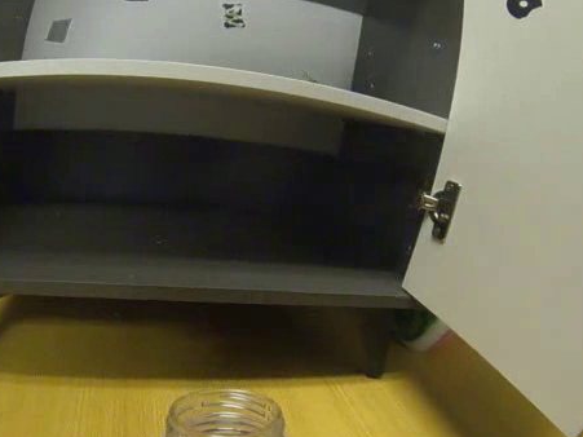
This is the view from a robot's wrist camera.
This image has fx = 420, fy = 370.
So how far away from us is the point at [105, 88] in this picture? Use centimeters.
48.2 cm, roughly.

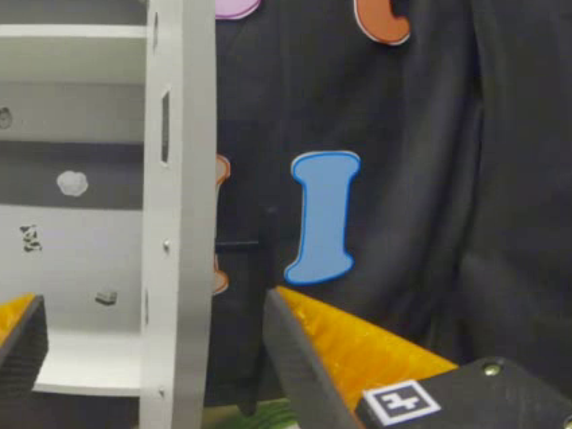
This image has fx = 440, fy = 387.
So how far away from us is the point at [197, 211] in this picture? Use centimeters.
17.1 cm, roughly.

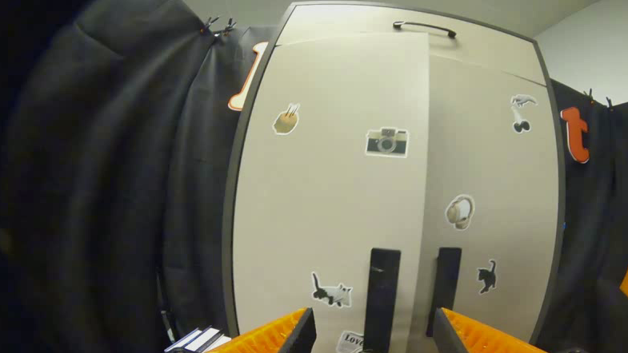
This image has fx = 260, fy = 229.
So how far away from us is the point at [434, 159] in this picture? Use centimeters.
30.7 cm, roughly.

